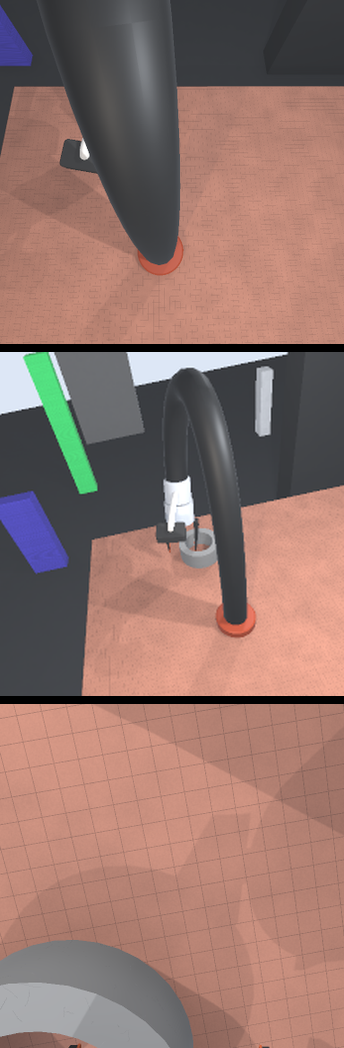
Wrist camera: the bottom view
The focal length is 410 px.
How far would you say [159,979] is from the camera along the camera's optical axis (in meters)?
0.183

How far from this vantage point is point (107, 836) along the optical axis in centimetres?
18.0

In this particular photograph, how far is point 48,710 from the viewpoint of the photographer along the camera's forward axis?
0.173 meters

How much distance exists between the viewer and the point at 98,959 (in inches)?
6.64

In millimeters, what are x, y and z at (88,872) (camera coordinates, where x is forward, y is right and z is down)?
(182, -36, -2)

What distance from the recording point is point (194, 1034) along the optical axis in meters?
0.192

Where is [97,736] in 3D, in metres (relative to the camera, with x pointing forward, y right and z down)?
(0.174, -0.030, -0.057)

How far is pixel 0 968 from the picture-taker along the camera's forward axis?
0.164 m

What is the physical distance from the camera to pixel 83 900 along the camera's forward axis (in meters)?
0.184

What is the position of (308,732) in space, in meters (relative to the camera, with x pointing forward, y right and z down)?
(0.171, 0.057, -0.060)

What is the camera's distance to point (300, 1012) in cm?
18.9

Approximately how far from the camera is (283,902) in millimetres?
182
